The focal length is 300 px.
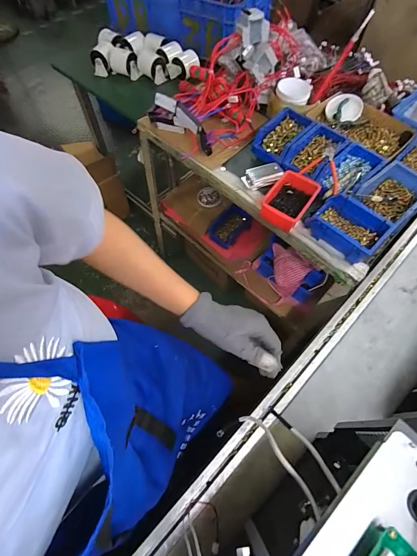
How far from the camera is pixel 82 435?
9.20 inches

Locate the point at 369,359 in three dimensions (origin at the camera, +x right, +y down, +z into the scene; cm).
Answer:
(33.3, 16.9, 62.5)

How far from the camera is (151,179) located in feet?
3.697

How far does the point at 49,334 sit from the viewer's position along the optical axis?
0.628 feet

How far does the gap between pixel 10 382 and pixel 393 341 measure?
69.6 cm

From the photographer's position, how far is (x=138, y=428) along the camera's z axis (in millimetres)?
424

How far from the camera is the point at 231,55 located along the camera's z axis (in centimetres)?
85.6

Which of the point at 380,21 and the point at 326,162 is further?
the point at 380,21

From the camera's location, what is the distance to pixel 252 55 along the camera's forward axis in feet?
2.791

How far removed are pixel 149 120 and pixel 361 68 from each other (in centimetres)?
75.9

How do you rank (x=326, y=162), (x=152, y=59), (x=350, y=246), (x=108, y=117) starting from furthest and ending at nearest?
(x=108, y=117) → (x=152, y=59) → (x=326, y=162) → (x=350, y=246)

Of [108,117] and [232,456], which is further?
[108,117]

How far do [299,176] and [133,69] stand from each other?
2.623 ft

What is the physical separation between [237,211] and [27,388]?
105.4 centimetres

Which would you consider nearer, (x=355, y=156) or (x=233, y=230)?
(x=355, y=156)

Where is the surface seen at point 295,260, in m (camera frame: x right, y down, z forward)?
(0.256, -0.053, 0.884)

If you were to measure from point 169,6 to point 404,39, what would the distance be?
116.4cm

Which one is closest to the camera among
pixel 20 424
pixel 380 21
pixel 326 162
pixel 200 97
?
pixel 20 424

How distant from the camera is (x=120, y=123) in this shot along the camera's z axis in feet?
6.195

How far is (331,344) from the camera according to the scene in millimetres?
642

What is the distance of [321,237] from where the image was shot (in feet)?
2.318

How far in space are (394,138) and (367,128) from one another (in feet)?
0.255

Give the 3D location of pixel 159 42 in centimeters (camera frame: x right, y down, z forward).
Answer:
(-18.2, -87.6, 112.1)
